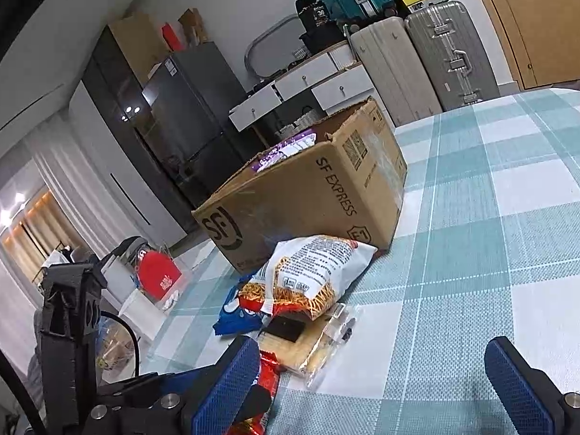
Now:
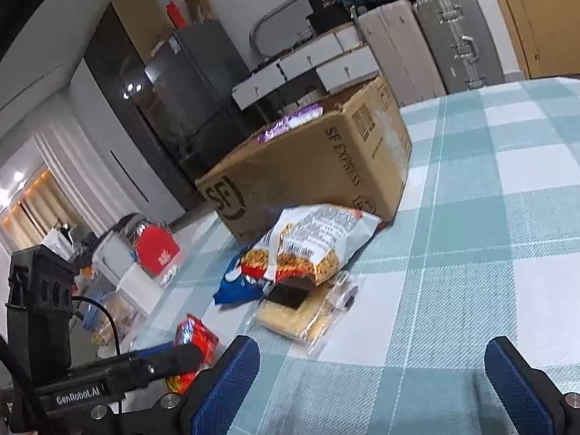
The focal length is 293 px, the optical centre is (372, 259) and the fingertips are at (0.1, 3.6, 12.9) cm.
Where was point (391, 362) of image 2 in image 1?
[389, 395]
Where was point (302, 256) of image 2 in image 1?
[298, 291]
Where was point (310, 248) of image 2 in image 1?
[305, 283]
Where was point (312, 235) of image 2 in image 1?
[307, 268]
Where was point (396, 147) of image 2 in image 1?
[390, 172]
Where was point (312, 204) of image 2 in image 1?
[307, 236]
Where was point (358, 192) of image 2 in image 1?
[353, 221]
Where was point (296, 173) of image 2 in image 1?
[290, 203]
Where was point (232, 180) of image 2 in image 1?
[227, 211]
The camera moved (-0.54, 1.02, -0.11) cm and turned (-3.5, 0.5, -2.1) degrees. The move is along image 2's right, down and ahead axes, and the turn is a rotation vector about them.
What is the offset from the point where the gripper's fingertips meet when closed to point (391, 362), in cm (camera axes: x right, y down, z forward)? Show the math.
In image 1: (389, 395)
Lens distortion: too large to triangulate
Depth ≈ 17.5 cm
Right of the camera ≈ 1.2 cm
Down from the camera ≈ 6.4 cm
Offset = (right, down, depth) − fingertips = (1.2, 6.4, 17.5) − (0.1, 3.6, 12.9) = (1.1, 2.8, 4.6) cm
If I closed now, would that point be between the fingertips? no
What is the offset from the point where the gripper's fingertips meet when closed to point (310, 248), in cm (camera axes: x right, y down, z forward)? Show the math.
In image 1: (305, 283)
Lens distortion: small
Corrected for the turn = (305, 283) rotated by (3.5, -0.5, 2.1) degrees = (302, 263)
Shift in y = 263 − 248 = 15 px
Pixels from centre = 263 − 259 = 4 px
Depth = (focal length × move down − pixels from centre × move ahead) / shift = (293 × 1.02 − 4 × (-0.11)) / 15 = (298.86 − (-0.44)) / 15 = 299.3 / 15 = 20.0 cm
Right of the camera = (x − centre x) × depth / focal length = (310 − 372) × 20.0 / 293 = -4.2 cm
Down from the camera = (y − centre y) × depth / focal length = (248 − 259) × 20.0 / 293 = -0.8 cm
Offset = (right, down, depth) − fingertips = (-4.2, -0.8, 20.0) − (0.1, 3.6, 12.9) = (-4.3, -4.4, 7.1) cm
If I closed now, would that point be between the fingertips? no
